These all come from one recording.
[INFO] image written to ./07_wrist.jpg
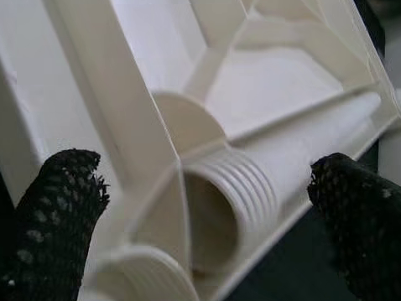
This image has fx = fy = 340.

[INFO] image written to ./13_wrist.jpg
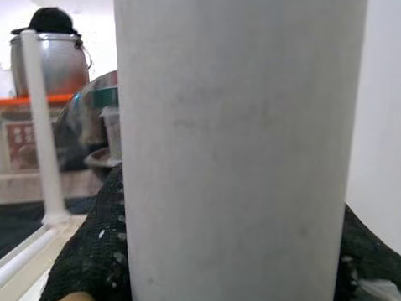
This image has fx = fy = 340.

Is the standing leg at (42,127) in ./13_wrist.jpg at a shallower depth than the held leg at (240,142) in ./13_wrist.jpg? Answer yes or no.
No.
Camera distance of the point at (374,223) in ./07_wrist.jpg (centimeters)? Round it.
It's about 8 centimeters away.
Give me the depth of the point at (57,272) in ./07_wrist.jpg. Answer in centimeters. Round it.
6 centimeters.
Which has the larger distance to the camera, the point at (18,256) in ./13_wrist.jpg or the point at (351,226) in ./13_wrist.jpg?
Looks like the point at (18,256) in ./13_wrist.jpg.
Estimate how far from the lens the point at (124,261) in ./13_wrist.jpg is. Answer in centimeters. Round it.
Roughly 6 centimeters from the viewpoint.
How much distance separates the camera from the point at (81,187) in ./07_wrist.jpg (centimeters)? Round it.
8 centimeters from the camera.
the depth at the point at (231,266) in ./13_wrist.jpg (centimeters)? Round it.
The point at (231,266) in ./13_wrist.jpg sits about 5 centimeters away.
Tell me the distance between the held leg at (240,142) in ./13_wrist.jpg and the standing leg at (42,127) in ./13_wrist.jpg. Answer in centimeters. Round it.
Roughly 69 centimeters.
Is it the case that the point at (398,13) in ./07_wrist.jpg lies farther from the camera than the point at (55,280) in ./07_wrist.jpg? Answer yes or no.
Yes.
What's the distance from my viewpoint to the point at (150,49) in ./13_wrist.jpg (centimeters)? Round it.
Maybe 5 centimeters.
